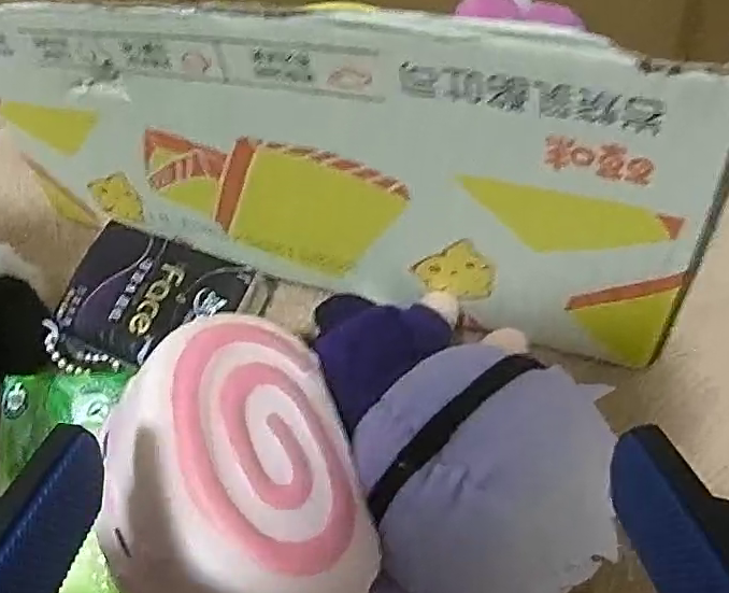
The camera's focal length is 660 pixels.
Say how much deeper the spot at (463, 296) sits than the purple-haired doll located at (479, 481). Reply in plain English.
The camera's distance to the spot at (463, 296) is greater than its distance to the purple-haired doll located at (479, 481) by 5.1 centimetres.
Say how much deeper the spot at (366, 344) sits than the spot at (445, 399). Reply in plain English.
The camera's distance to the spot at (366, 344) is greater than its distance to the spot at (445, 399) by 2.4 centimetres.
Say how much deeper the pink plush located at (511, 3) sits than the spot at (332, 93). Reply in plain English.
The camera's distance to the pink plush located at (511, 3) is greater than its distance to the spot at (332, 93) by 6.3 centimetres.
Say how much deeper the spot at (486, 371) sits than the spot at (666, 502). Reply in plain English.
The camera's distance to the spot at (486, 371) is greater than its distance to the spot at (666, 502) by 7.1 centimetres.
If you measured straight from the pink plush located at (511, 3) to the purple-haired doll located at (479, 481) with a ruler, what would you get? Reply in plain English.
The distance of the pink plush located at (511, 3) from the purple-haired doll located at (479, 481) is about 15.8 centimetres.
